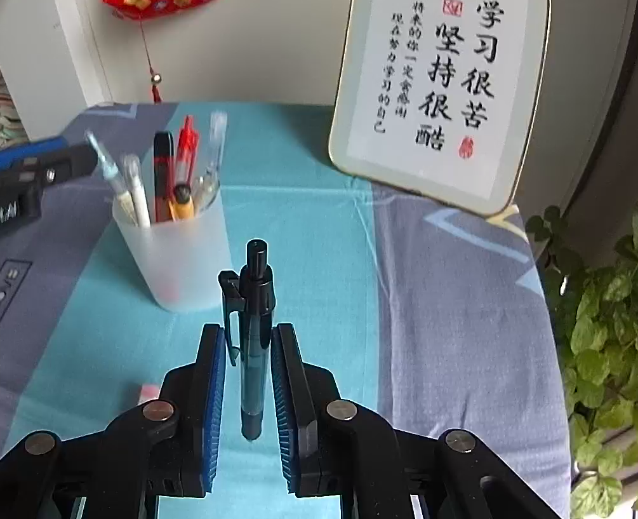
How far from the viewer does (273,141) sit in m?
0.431

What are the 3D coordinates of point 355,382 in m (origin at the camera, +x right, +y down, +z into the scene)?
(0.027, 0.082, 0.256)

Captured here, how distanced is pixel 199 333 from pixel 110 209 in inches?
7.05

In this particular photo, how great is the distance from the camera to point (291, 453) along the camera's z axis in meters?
0.076

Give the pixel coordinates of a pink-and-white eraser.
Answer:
(149,391)

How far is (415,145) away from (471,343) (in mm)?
190

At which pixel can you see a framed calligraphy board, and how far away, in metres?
(441,80), 0.327 metres

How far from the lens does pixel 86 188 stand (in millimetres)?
370

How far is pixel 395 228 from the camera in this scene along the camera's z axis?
1.143ft

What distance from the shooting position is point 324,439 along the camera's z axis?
79 millimetres

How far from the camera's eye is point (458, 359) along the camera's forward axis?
26.9cm

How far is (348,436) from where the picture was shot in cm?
7.6

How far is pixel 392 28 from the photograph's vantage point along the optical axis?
0.322 metres

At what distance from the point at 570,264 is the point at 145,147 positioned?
0.670 m

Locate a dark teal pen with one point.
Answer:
(257, 309)

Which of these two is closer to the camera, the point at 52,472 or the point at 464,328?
the point at 52,472

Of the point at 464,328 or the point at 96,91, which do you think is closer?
the point at 464,328

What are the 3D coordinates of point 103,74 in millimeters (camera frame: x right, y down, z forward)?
(-446, -395, 672)

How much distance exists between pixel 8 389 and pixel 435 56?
464 mm

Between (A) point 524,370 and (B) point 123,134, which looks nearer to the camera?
(A) point 524,370
